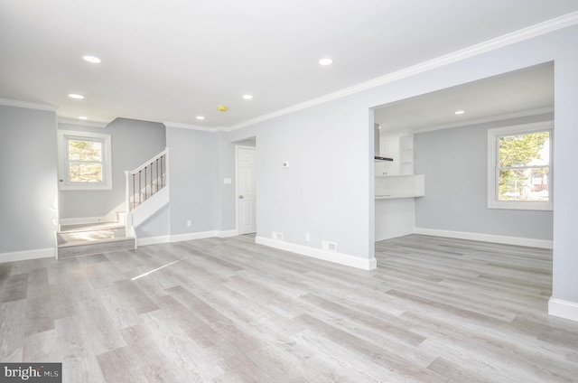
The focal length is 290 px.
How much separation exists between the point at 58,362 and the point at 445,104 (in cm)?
583

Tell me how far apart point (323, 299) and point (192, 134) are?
498 cm

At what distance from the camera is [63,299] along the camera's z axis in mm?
3082

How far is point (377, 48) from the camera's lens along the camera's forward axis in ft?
9.78

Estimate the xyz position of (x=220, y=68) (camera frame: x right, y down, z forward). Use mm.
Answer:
(-809, -1463, 3441)

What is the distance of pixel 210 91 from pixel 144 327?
3.19 m

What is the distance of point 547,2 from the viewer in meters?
2.24

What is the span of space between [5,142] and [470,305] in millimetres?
6860

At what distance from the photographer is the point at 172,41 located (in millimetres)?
2789

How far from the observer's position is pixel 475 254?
5.01 metres

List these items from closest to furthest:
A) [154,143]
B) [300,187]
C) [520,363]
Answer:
1. [520,363]
2. [300,187]
3. [154,143]

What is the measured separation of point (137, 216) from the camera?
582cm

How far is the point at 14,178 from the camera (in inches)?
186

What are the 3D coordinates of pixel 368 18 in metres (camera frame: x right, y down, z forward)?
(0.67, -1.47, 2.46)

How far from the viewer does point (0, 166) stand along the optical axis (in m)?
4.61

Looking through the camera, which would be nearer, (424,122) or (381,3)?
(381,3)

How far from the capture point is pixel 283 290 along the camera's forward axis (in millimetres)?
3318

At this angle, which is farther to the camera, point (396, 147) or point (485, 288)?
point (396, 147)

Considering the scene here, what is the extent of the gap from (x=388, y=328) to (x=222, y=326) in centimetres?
140

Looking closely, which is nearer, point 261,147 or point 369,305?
point 369,305

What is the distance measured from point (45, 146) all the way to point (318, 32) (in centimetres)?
506

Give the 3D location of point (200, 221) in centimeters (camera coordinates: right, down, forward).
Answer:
(-205, 70, 668)

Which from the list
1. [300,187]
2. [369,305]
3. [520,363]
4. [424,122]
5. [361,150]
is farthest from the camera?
[424,122]
